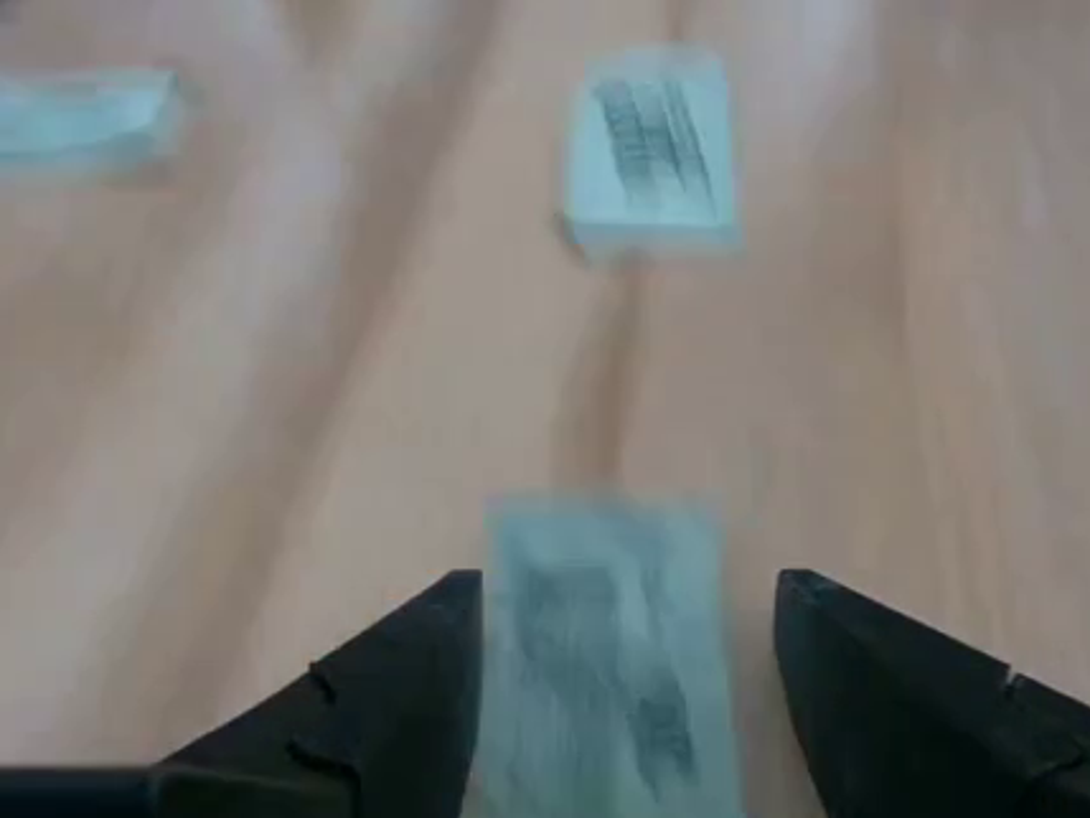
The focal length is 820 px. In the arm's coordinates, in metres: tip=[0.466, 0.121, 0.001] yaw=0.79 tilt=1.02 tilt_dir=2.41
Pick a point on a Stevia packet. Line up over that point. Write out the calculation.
Stevia packet: pixel (605, 684)
Spot straight below the gripper: (626, 622)
Error right in the image: about -0.004 m
Error up in the image: about -0.009 m
Image right, in the arm's axes = (cos(yaw), sin(yaw)) = (cos(0.79), sin(0.79)) = (0.704, 0.710)
Image up, in the arm's axes = (-sin(yaw), cos(yaw)) = (-0.710, 0.704)
Move = error right * image right + error up * image up = -0.004 * (0.704, 0.710) + (-0.009) * (-0.710, 0.704) = (0.004, -0.009) m
Goal = tip + move = (0.466, 0.121) + (0.004, -0.009) = (0.470, 0.112) m
Length of the move = sqrt(0.004^2 + (-0.009)^2) = 0.010 m
Already lined up (within 0.02 m)? 0.010 < 0.02, so yes
